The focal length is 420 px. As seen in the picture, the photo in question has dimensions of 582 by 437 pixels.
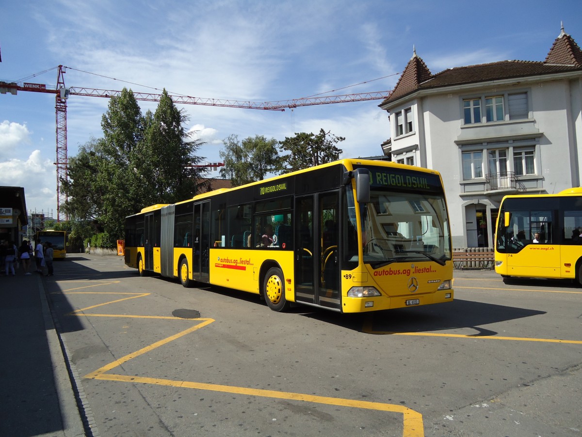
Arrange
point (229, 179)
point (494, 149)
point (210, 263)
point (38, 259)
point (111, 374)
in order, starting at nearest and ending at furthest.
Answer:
1. point (111, 374)
2. point (210, 263)
3. point (38, 259)
4. point (494, 149)
5. point (229, 179)

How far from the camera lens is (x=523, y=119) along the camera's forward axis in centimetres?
2639

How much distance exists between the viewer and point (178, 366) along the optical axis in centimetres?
582

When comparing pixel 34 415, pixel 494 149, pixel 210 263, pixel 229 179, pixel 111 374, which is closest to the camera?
pixel 34 415

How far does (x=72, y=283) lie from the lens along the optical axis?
710 inches

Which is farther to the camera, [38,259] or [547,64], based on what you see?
[547,64]

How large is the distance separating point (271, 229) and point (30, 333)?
5266mm

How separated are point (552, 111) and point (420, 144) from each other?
7.95 metres

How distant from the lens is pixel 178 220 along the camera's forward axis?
15.9m

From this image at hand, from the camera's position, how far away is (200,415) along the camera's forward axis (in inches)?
167

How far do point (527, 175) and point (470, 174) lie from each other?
3346mm

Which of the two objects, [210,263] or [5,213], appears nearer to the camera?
[210,263]

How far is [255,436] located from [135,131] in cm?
4433

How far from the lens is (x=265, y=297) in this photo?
33.2 feet

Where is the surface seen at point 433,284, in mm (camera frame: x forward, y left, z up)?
(8094, -2747, -1264)

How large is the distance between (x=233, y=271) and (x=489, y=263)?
14.4 metres

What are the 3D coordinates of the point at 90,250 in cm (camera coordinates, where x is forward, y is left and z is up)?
(6006, 2856, -460)

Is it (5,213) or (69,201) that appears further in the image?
(69,201)

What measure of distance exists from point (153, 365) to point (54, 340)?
104 inches

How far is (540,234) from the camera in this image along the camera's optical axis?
46.1 ft

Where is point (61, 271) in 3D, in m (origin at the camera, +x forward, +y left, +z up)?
(25.75, 14.05, -3.25)

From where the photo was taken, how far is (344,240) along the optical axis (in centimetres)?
759

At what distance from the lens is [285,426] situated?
13.0 feet
